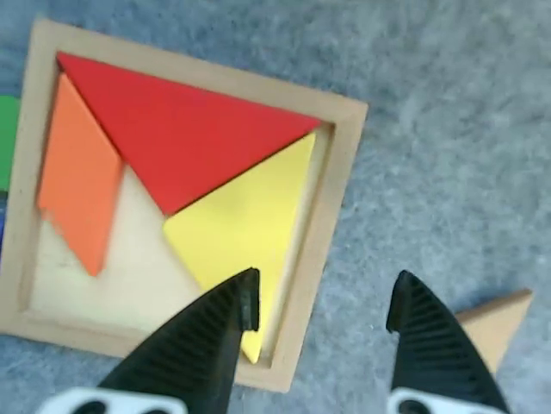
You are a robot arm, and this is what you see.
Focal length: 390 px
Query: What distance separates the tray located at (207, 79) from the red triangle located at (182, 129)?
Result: about 20 millimeters
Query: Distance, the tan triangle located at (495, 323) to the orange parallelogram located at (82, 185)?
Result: about 169 millimeters
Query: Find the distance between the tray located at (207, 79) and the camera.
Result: about 139 millimeters
